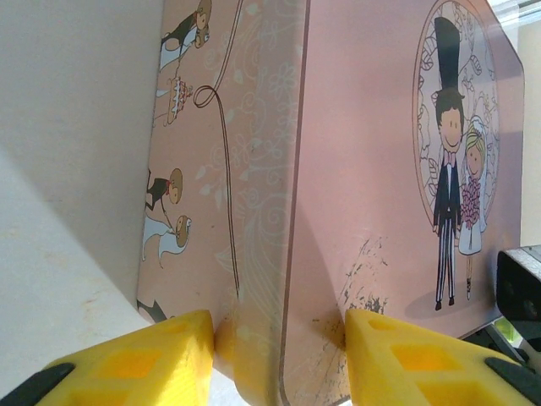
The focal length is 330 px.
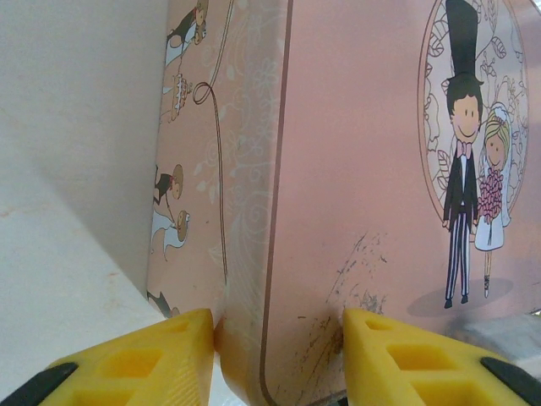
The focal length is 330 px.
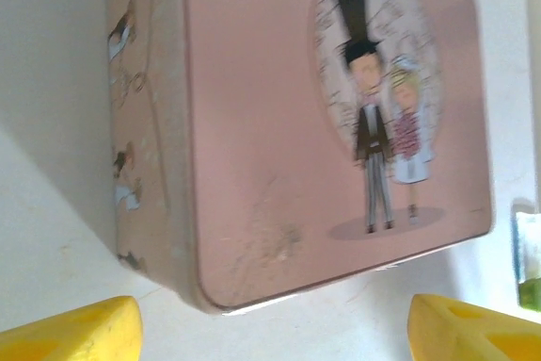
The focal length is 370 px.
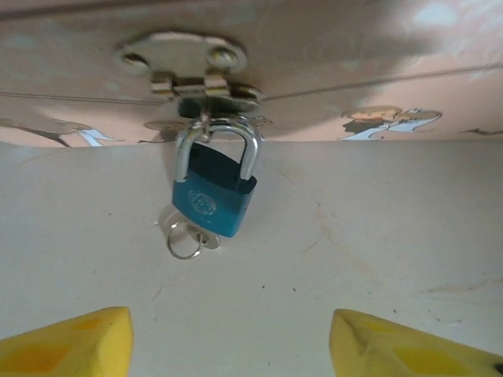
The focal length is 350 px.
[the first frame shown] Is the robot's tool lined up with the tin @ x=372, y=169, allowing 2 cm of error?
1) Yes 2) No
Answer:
2
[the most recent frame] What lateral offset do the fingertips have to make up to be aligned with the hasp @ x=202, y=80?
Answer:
left: 0.6 cm
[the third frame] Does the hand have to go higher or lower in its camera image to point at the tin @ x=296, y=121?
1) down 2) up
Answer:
2
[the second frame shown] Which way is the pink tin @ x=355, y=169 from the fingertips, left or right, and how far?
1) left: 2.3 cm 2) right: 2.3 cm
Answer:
2
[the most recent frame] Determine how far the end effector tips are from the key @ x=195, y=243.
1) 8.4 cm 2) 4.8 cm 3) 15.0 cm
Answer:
2
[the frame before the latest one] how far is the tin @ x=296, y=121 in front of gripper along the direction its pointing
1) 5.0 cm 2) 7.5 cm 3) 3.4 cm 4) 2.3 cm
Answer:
2
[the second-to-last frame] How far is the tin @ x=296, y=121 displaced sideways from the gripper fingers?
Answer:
right: 0.9 cm
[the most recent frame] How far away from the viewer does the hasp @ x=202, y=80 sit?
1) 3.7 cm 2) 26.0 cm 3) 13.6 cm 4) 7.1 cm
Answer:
4
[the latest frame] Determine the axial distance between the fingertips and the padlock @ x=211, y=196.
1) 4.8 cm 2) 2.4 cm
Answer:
2
